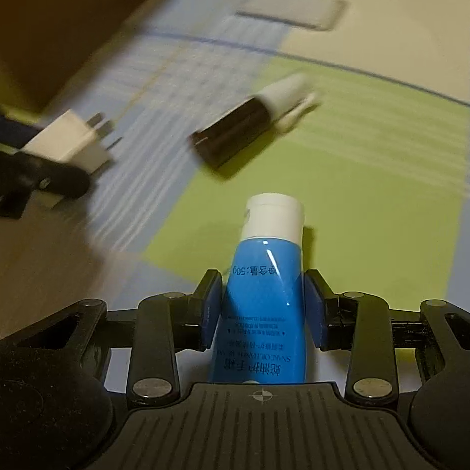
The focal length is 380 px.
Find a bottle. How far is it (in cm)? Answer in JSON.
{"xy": [261, 325], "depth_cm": 11.6}
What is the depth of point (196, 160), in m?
0.219
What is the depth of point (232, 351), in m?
0.113
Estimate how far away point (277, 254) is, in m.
0.133
